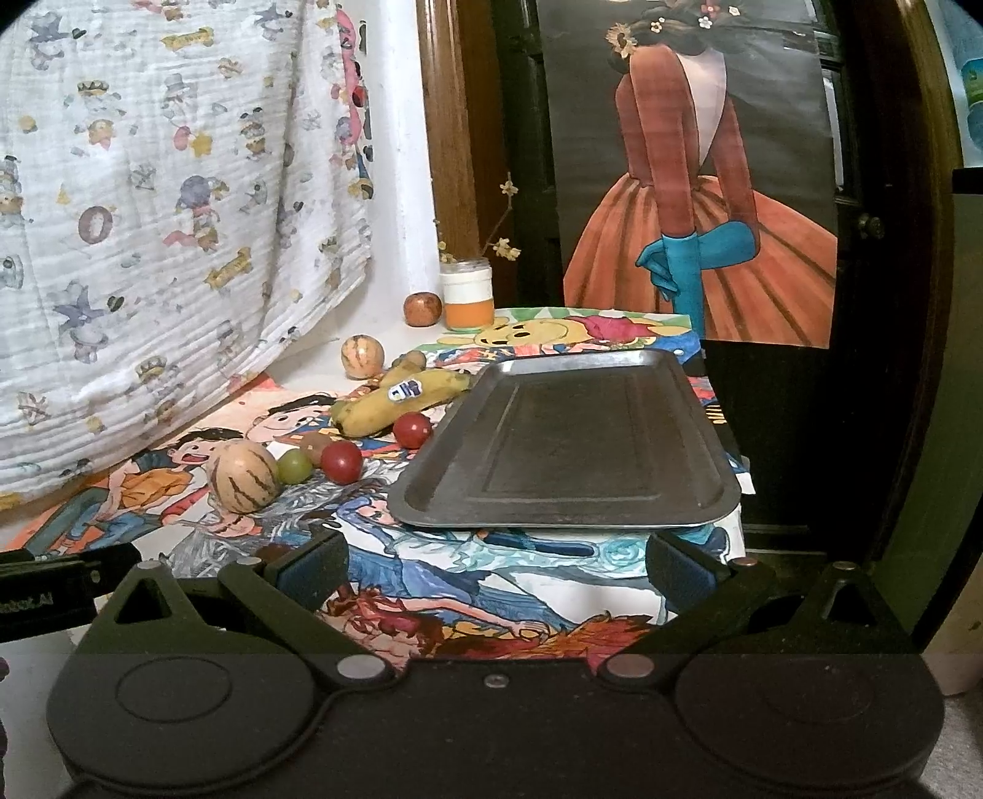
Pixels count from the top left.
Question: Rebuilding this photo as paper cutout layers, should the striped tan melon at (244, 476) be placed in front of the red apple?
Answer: Yes

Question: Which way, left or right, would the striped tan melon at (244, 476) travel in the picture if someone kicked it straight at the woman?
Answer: Right

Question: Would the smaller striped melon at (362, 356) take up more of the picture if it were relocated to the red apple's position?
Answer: No

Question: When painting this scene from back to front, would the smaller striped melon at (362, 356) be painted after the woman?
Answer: Yes

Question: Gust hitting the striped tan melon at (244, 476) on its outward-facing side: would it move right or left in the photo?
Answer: Right

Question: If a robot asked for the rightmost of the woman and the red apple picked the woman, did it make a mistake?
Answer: No

